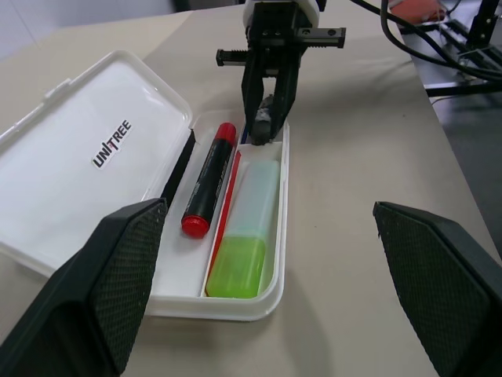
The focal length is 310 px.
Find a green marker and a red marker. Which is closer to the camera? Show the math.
Green marker: at (245, 244), depth ≈ 16.9 cm
Red marker: at (209, 181), depth ≈ 20.6 cm
Depths: 16.9 < 20.6
Answer: green marker
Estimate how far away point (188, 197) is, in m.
0.225
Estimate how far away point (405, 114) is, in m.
0.263
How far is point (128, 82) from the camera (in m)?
0.230
